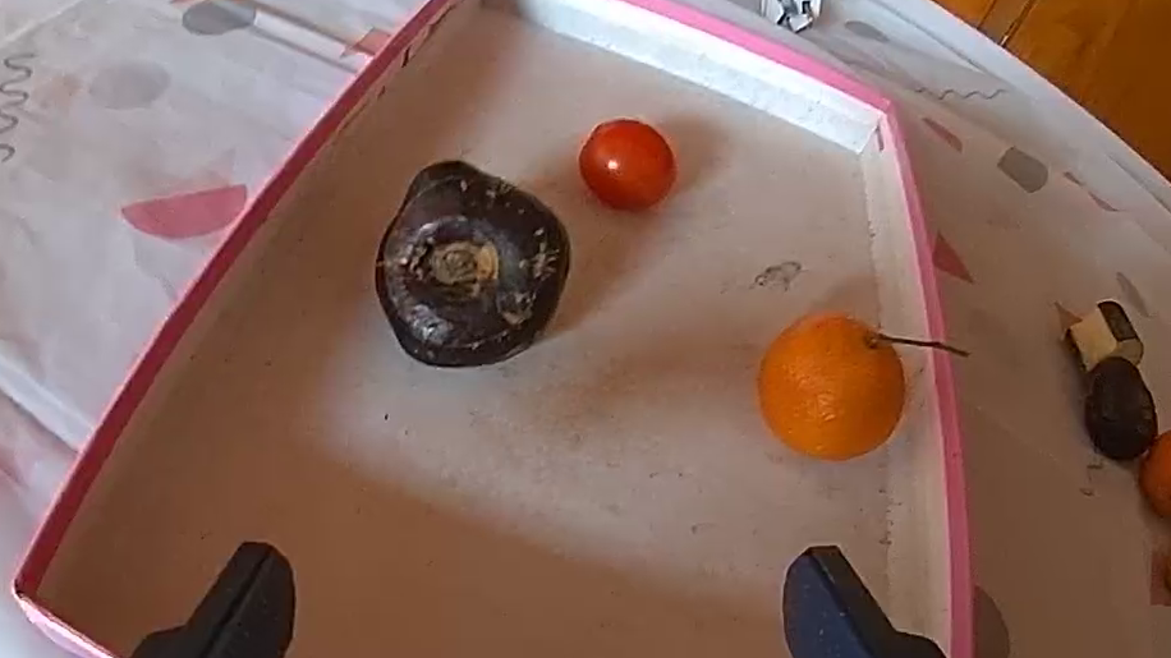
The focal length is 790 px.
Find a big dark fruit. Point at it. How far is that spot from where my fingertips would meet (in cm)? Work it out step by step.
Where the fingertips would meet: at (534, 546), depth ≈ 13.1 cm
Big dark fruit: at (476, 262), depth ≈ 18.4 cm
Ahead = object depth - fingertip depth = 18.4 - 13.1 = 5.3 cm
Right of the fingertips ≈ -1.4 cm
Down from the fingertips ≈ -5.4 cm
Total distance = √(ahead² + right² + down²) = √(5.3² + (-1.4)² + (-5.4)²) = 7.7 cm
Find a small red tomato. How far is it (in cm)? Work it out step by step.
Location: (624, 164)
Edges: (579, 164), (675, 164)
Size in the image = 675 - 579 = 96 px
Real size ≈ 3.0 cm
Distance from the camera = focal length · real size / size in the image = 790 · 3.0 / 96 = 24.7 cm
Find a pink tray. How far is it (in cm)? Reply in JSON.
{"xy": [540, 556], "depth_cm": 17.0}
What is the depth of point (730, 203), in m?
0.267
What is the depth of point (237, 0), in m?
0.285
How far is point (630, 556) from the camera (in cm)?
17.5
